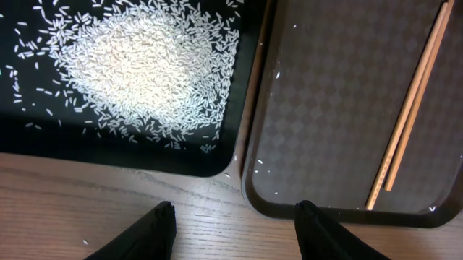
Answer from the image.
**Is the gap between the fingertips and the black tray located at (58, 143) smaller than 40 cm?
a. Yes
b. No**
a

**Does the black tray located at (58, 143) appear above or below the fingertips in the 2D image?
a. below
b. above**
b

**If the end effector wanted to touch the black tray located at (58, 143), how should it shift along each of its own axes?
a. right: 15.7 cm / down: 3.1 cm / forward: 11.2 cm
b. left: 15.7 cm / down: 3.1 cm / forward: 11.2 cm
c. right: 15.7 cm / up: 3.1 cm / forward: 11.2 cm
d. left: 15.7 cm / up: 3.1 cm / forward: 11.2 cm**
b

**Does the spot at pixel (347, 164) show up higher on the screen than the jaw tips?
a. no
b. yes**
b

